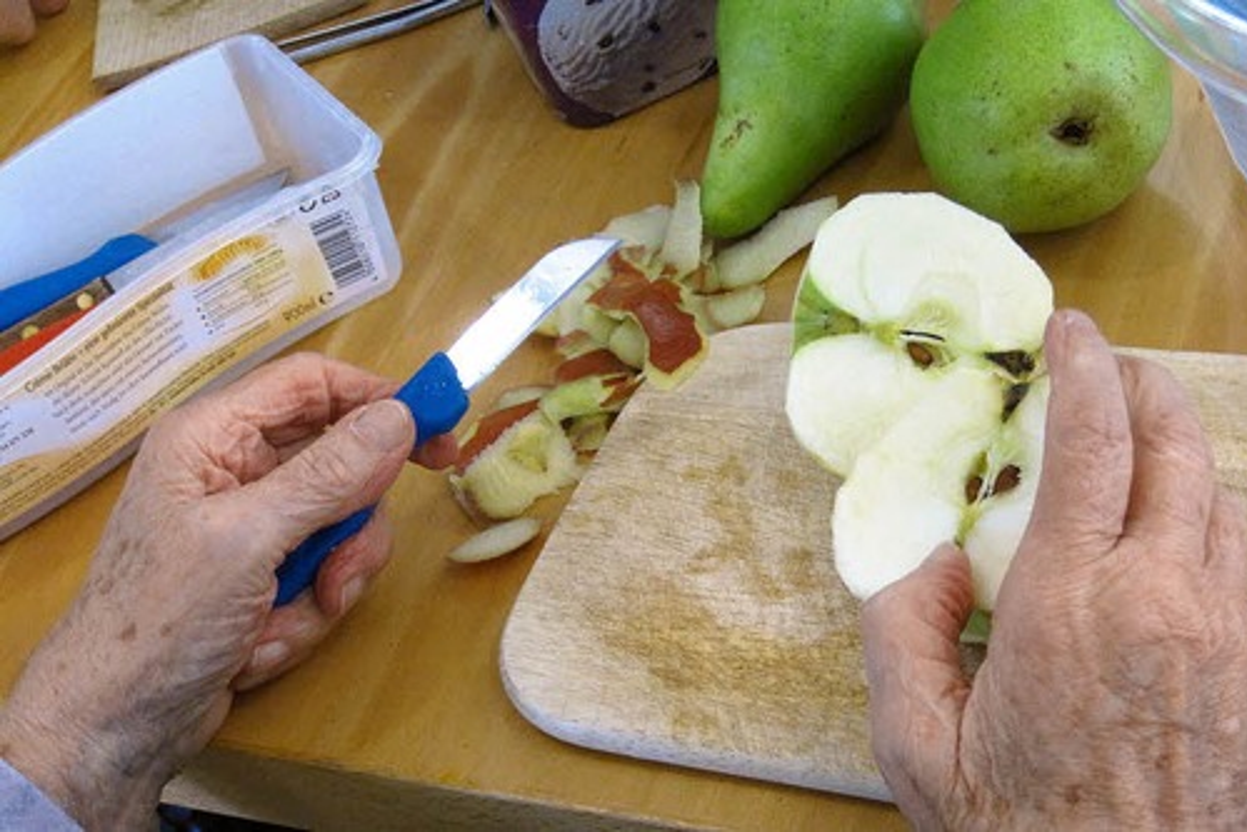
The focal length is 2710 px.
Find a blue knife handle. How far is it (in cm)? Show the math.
Location: (431, 420)
Endpoints: (276, 605), (453, 366)
Size in the image = √((453 − 276)² + (605 − 366)²) = 297 px
Real size ≈ 7.8 cm
Depth = focal length × real size ÷ size in the image = 2710 × 7.8 ÷ 297 = 71.2 cm
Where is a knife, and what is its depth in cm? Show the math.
Location: (458, 378)
Endpoints: (273, 605), (588, 238)
Size in the image = √((588 − 273)² + (605 − 238)²) = 484 px
Real size ≈ 13.1 cm
Depth = focal length × real size ÷ size in the image = 2710 × 13.1 ÷ 484 = 73.3 cm
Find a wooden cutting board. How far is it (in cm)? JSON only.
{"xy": [770, 610], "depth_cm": 69.5}
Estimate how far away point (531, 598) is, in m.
0.708
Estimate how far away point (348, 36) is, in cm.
90.2
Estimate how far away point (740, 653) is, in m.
0.687
